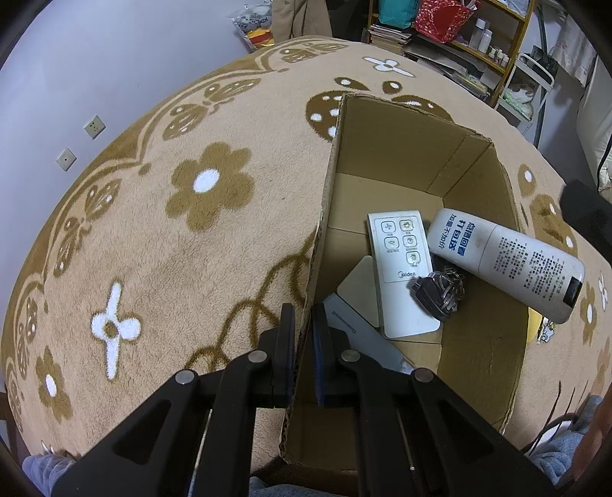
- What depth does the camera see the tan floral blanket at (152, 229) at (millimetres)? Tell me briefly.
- Along the camera's viewing axis, the tan floral blanket at (152, 229) is 233 millimetres out.
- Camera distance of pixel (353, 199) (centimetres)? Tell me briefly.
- The estimated depth of pixel (353, 199) from the camera is 23.7 centimetres.
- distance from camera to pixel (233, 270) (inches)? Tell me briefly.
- Pixel (233, 270) appears at a camera distance of 8.5 inches.
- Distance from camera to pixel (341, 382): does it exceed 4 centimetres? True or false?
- true
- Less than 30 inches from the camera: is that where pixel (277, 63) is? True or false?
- true
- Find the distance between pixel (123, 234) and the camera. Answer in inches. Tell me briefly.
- In camera coordinates, pixel (123, 234) has a depth of 9.1 inches.
